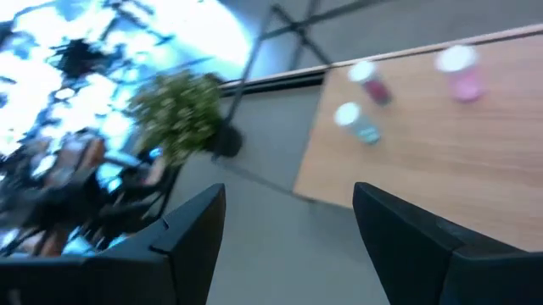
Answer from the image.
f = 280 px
To keep the round white cap near x=348, y=113 from colliding with the pink bottle near x=456, y=60, which sideways direction in the image should it not be moved, right or left? Return JSON. -> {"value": "right"}
For a person standing opposite the camera and facing it, which side of the round white cap near x=348, y=113 is the pink bottle near x=456, y=60 on from their point of view, right or left? Return JSON. -> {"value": "left"}
If the picture were flipped upside down, would the pink bottle near x=456, y=60 be above the round white cap near x=348, y=113? Return JSON. -> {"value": "no"}
If the photo is revealed on screen with a downward wipe, which of the round white cap near x=348, y=113 or the pink bottle near x=456, y=60 shows up first? Return JSON. -> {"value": "the pink bottle"}
